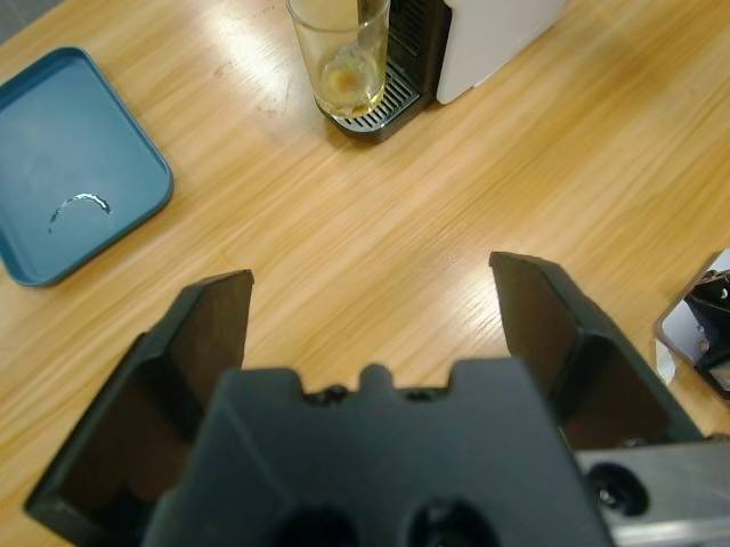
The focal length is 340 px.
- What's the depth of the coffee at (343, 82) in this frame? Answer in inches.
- 10.4 inches.
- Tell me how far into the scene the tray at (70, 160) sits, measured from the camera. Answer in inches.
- 12.8 inches.
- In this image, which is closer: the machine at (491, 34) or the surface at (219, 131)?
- The machine at (491, 34).
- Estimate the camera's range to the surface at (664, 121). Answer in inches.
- 13.0 inches.
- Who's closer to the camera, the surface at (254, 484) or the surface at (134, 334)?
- The surface at (254, 484).
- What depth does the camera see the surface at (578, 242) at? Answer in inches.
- 11.9 inches.
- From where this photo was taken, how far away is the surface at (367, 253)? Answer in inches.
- 12.0 inches.
